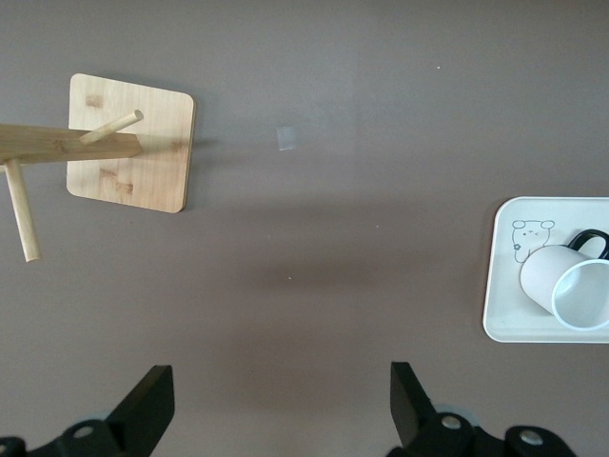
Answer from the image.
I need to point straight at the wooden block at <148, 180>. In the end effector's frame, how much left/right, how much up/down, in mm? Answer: 207 millimetres left, then 104 millimetres up.
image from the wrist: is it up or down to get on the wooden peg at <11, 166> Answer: Up.
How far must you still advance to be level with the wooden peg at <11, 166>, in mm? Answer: About 125 millimetres.
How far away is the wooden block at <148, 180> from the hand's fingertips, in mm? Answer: About 417 millimetres.
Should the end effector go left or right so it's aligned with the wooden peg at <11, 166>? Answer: Left.
